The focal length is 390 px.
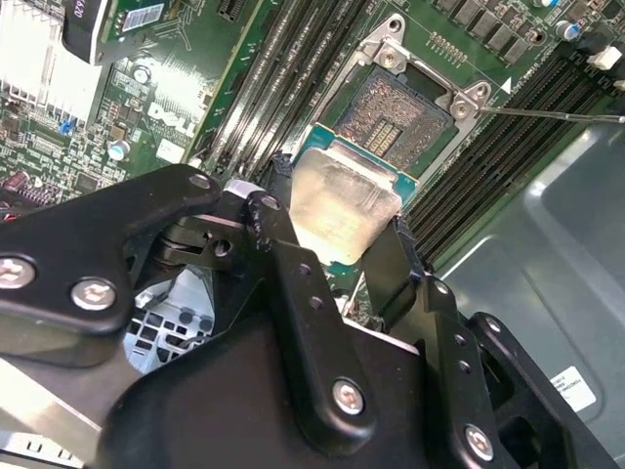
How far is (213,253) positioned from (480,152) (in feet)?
0.555

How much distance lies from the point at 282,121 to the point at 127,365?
0.162 m

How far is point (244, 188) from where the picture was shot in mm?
125

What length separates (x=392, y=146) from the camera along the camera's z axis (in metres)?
0.210

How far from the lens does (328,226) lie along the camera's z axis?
148 mm

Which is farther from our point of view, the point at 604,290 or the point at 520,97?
the point at 520,97

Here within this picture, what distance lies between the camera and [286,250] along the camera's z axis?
9.0 cm

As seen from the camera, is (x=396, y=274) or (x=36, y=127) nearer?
(x=396, y=274)

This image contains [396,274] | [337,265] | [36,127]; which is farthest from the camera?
[36,127]

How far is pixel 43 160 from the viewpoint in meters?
0.218

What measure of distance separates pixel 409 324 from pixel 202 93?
0.507 ft

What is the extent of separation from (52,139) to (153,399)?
0.210 m

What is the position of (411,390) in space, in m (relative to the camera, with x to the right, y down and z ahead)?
(0.021, 0.033, 0.080)

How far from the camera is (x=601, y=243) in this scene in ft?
0.581

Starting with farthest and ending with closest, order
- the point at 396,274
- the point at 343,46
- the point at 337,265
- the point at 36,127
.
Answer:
the point at 36,127 → the point at 343,46 → the point at 337,265 → the point at 396,274

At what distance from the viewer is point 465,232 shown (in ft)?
0.798

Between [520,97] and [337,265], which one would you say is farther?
[520,97]

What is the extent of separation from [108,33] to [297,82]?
3.64 inches

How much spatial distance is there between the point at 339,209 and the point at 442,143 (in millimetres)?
98

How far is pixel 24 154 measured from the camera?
0.708 feet

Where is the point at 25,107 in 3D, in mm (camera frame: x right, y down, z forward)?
(-149, -65, 200)

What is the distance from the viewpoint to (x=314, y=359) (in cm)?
6.5

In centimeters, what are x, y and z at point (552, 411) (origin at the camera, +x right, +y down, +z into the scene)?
(5.6, 4.1, 8.8)
